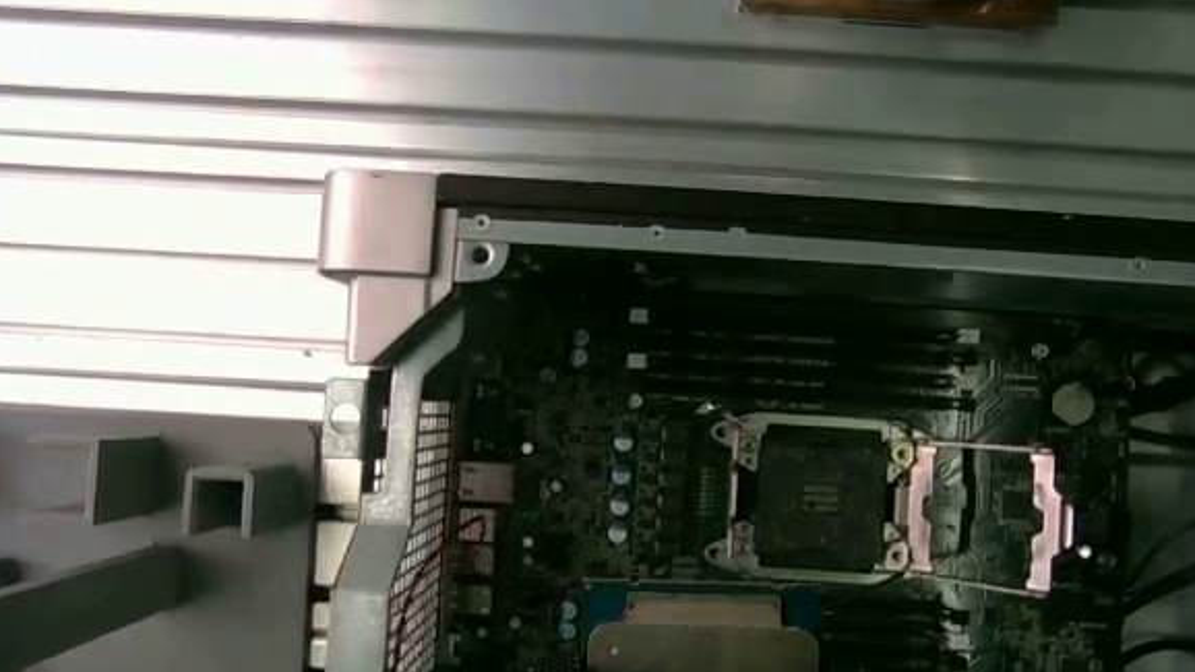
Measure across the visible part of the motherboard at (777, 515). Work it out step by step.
Actual size ≈ 30.1 cm
Edge pixels: (459, 479), (1117, 554)
Size in the image = √((1117 − 459)² + (554 − 479)²) = 662 px
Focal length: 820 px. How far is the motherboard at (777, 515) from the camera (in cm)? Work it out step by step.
Depth = focal length × actual size / size in the image = 820 × 30.1 / 662 = 37.3 cm
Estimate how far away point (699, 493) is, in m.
0.377
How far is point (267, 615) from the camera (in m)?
0.392
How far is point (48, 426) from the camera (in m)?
0.397
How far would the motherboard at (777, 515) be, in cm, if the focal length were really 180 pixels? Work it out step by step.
Depth = focal length × actual size / size in the image = 180 × 30.1 / 662 = 8.2 cm
